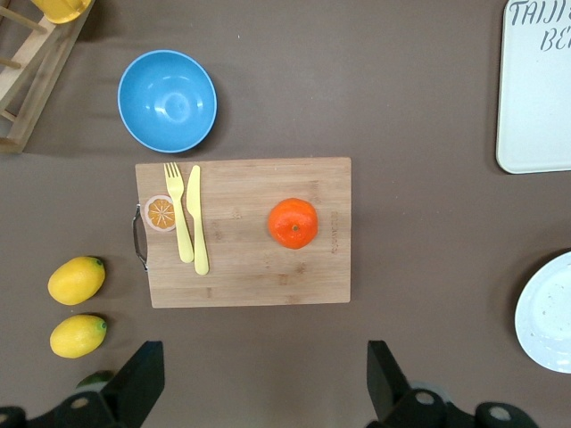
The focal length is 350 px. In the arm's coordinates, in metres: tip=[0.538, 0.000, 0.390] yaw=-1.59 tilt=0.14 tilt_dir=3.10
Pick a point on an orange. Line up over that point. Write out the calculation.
Orange: at (292, 220)
Spot straight below the gripper: (281, 206)
Error right in the image ~ 0.014 m
Error up in the image ~ -0.018 m
Image right, in the arm's axes = (cos(yaw), sin(yaw)) = (cos(-1.59), sin(-1.59)) = (-0.019, -1.000)
Image up, in the arm's axes = (-sin(yaw), cos(yaw)) = (1.000, -0.019)
Move = error right * image right + error up * image up = 0.014 * (-0.019, -1.000) + (-0.018) * (1.000, -0.019) = (-0.018, -0.014) m
New position = tip + move = (0.538, 0.000) + (-0.018, -0.014) = (0.520, -0.014) m
Length of the move = sqrt((-0.018)**2 + (-0.014)**2) = 0.023 m
Lined up to begin with (within 0.02 m)? 0.023 >= 0.02, so no
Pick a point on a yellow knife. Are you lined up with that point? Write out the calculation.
Yellow knife: at (193, 189)
Spot straight below the gripper: (281, 206)
Error right in the image ~ -0.136 m
Error up in the image ~ 0.020 m
Image right, in the arm's axes = (cos(yaw), sin(yaw)) = (cos(-1.59), sin(-1.59)) = (-0.019, -1.000)
Image up, in the arm's axes = (-sin(yaw), cos(yaw)) = (1.000, -0.019)
Move = error right * image right + error up * image up = -0.136 * (-0.019, -1.000) + 0.020 * (1.000, -0.019) = (0.023, 0.136) m
New position = tip + move = (0.538, 0.000) + (0.023, 0.136) = (0.561, 0.136) m
Length of the move = sqrt(0.023**2 + 0.136**2) = 0.138 m
Lined up (within 0.02 m)? 0.138 >= 0.02, so no
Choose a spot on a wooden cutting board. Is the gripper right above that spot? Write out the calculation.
Wooden cutting board: at (254, 272)
Spot straight below the gripper: (281, 206)
Error right in the image ~ -0.048 m
Error up in the image ~ -0.116 m
Image right, in the arm's axes = (cos(yaw), sin(yaw)) = (cos(-1.59), sin(-1.59)) = (-0.019, -1.000)
Image up, in the arm's axes = (-sin(yaw), cos(yaw)) = (1.000, -0.019)
Move = error right * image right + error up * image up = -0.048 * (-0.019, -1.000) + (-0.116) * (1.000, -0.019) = (-0.115, 0.050) m
New position = tip + move = (0.538, 0.000) + (-0.115, 0.050) = (0.423, 0.050) m
Length of the move = sqrt((-0.115)**2 + 0.050**2) = 0.125 m
Lined up (within 0.02 m)? 0.125 >= 0.02, so no
